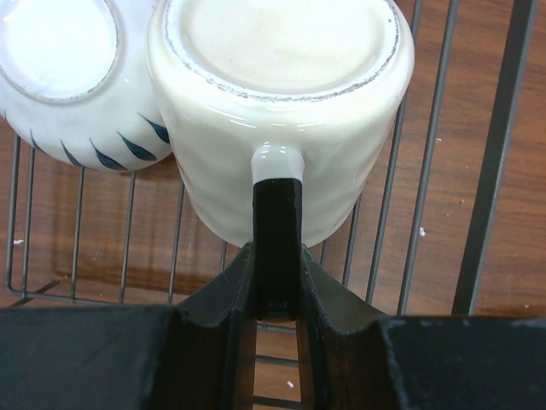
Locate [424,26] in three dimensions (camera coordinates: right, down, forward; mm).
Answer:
(93, -118, 213)

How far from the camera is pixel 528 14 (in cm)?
20.8

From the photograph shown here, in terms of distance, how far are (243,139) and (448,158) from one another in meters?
0.175

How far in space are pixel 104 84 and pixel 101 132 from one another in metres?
0.022

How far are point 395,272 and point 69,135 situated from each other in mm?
206

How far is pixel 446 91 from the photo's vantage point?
217 mm

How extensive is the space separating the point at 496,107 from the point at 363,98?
0.580 ft

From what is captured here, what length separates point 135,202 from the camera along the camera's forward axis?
8.79 inches

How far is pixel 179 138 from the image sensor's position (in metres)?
0.109

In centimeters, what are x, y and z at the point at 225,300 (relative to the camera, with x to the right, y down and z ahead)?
(-1.4, 2.3, 8.4)

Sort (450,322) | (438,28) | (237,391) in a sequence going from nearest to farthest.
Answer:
(450,322)
(237,391)
(438,28)

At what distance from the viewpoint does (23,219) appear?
0.736ft

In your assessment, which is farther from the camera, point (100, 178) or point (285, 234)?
point (100, 178)

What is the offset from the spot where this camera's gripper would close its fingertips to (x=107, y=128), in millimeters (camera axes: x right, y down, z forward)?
(-76, -55, 1)

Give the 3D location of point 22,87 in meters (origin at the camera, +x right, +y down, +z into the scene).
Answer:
(-0.110, -0.053, 0.142)

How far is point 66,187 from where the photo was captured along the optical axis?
0.729 feet

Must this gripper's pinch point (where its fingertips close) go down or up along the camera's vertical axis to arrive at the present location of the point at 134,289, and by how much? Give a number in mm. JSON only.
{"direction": "down", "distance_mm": 36}

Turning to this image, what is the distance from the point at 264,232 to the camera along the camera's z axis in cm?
9.7

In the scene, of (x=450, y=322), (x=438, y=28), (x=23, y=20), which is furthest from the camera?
(x=438, y=28)

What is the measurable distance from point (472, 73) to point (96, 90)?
0.220 m

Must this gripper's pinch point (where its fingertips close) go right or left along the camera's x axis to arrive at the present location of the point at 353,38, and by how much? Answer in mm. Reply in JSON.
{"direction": "right", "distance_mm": 23}

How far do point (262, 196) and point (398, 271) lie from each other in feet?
0.539

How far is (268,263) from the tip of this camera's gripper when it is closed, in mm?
48

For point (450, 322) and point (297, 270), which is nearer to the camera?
point (450, 322)

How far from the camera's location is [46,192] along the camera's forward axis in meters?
0.223

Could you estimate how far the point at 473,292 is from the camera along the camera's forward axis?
8.99 inches

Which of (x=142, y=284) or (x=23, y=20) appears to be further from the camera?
(x=142, y=284)
